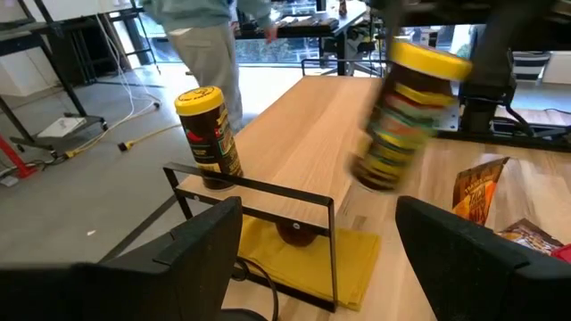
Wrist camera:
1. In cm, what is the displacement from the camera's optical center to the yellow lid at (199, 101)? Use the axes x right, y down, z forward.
(-8.5, -6.0, 27.6)
